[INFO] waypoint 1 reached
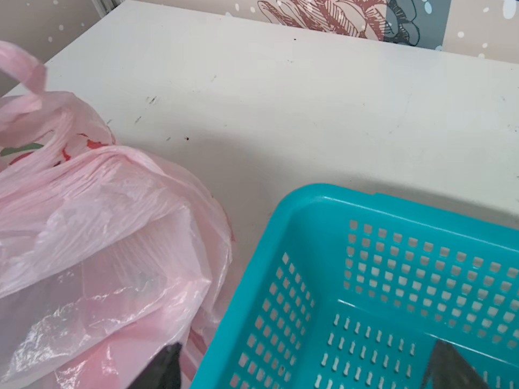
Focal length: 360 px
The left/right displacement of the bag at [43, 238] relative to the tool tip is 113mm left.
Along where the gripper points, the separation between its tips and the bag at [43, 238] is 64mm.
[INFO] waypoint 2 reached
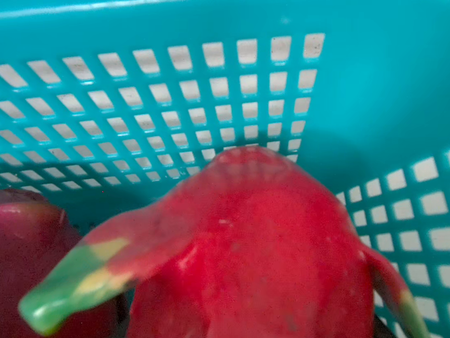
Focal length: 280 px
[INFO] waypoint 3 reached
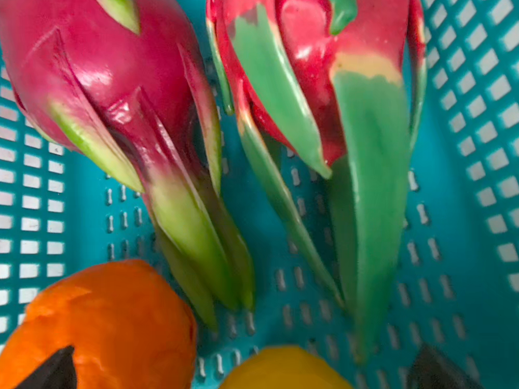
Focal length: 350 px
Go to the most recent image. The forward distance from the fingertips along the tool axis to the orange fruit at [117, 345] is 21mm.
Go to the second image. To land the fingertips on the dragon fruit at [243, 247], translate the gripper 1mm left, 39mm up and 7mm back.
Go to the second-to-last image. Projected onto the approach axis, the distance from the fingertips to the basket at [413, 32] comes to 25mm.
